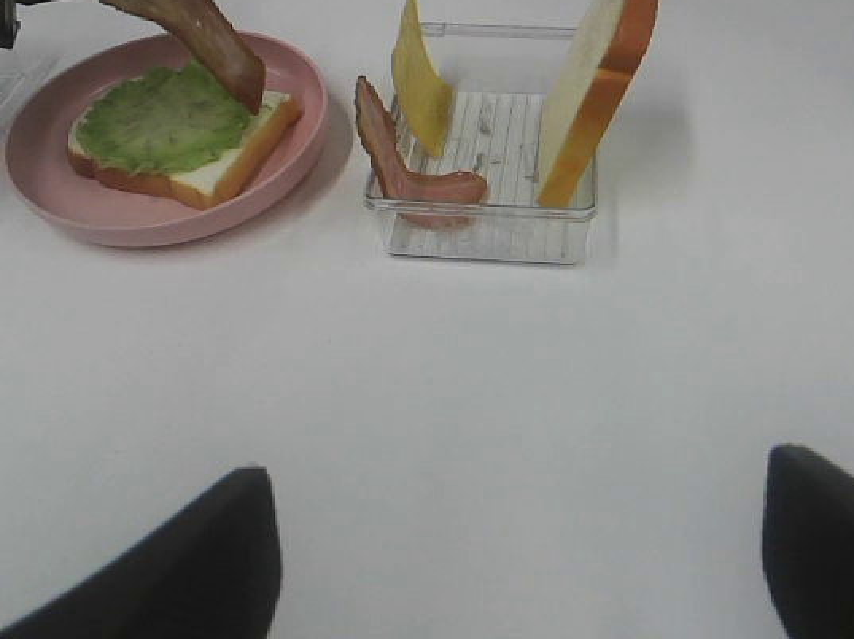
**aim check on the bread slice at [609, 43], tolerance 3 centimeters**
No

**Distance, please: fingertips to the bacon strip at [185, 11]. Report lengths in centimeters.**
43.7 centimeters

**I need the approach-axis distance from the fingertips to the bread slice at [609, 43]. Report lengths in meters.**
0.342 meters

